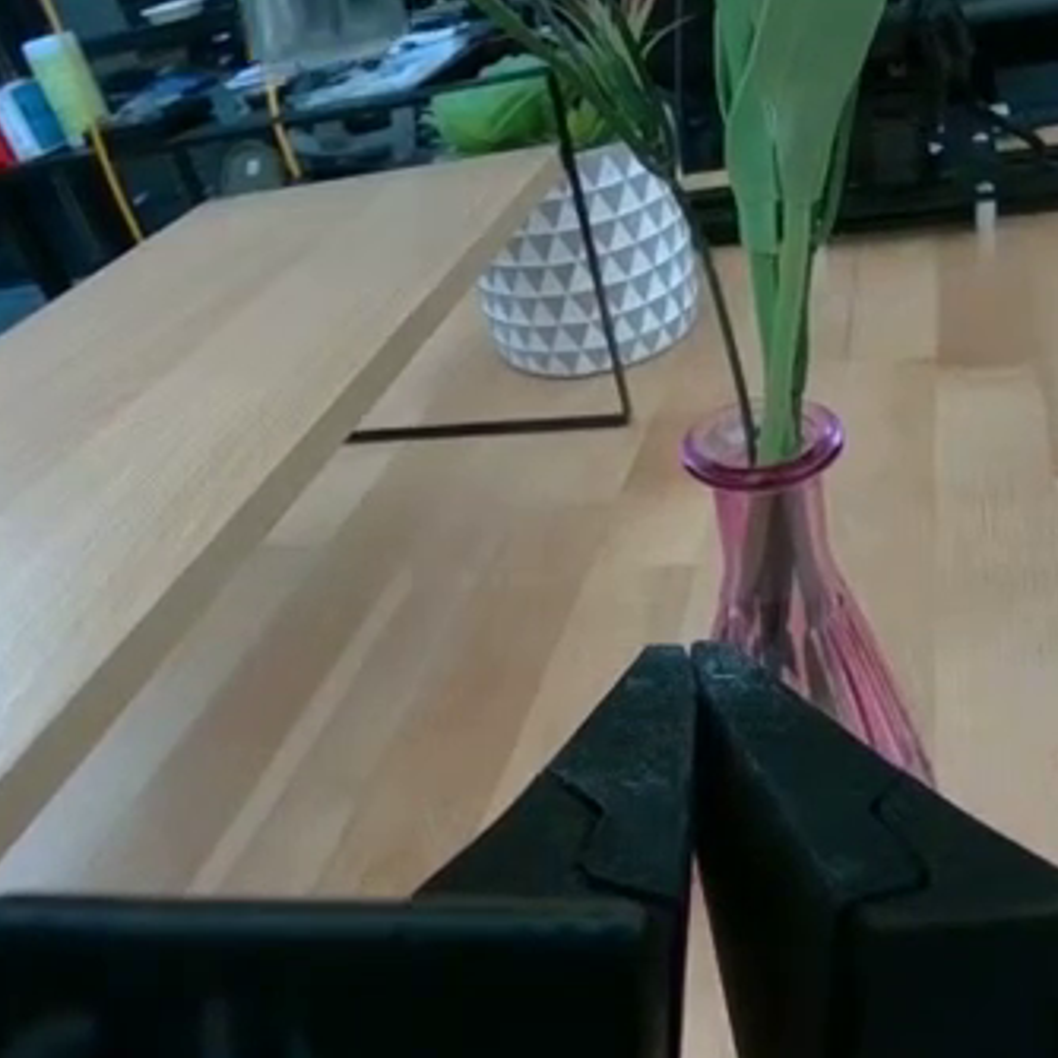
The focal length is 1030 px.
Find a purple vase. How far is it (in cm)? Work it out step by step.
Pixel: (793, 619)
Edges: (714, 625), (848, 589)
Size in pixels = sqrt((848 - 714)^2 + (625 - 589)^2) = 139 px
Real size: about 3.3 cm
Depth = focal length * real size / size in pixels = 1030 * 3.3 / 139 = 24.5 cm
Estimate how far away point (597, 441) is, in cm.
54.2
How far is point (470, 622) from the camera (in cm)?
43.7
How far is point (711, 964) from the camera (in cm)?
28.4
